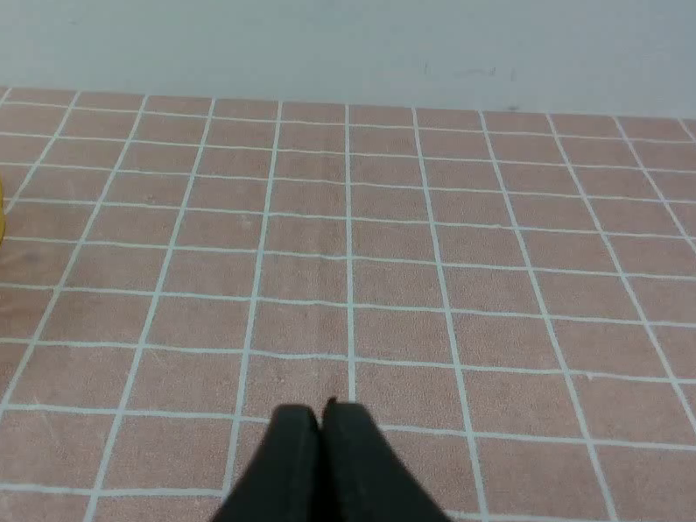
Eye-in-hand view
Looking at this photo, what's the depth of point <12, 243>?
42.1 centimetres

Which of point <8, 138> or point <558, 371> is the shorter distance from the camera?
Point <558, 371>

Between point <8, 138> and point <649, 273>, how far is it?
40.2 centimetres

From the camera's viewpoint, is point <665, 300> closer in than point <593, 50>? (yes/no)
Yes

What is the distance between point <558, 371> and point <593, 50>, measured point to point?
29.0 centimetres

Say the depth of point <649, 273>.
44.6 centimetres

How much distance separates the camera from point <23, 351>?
35.7 centimetres

